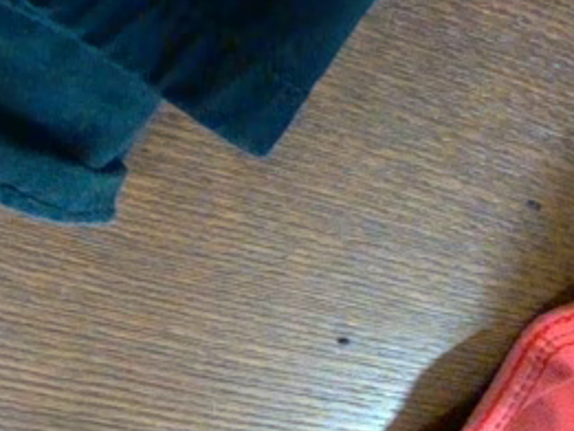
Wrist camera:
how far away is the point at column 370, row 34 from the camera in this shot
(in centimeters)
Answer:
14.6
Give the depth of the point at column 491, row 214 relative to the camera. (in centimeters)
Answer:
16.3
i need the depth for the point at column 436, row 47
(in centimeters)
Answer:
14.9
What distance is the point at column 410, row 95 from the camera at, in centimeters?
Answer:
15.1
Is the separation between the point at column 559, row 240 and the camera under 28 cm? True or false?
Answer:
true
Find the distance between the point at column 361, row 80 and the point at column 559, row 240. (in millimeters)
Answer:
62
